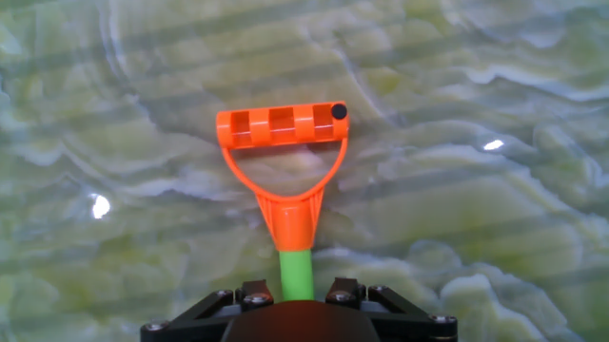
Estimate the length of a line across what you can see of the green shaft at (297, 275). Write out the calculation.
Actual size ≈ 1.8 cm
Endpoints: (280, 277), (312, 274)
Apparent size = √((312 − 280)² + (277 − 274)²) = 32 px
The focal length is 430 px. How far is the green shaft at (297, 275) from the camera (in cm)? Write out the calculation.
Depth = focal length × actual size ÷ apparent size = 430 × 1.8 ÷ 32 = 24.2 cm
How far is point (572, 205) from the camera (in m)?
0.27
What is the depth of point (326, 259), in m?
0.27
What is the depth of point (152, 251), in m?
0.28
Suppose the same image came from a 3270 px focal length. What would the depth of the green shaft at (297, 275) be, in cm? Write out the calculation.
Depth = focal length × actual size ÷ apparent size = 3270 × 1.8 ÷ 32 = 183.9 cm
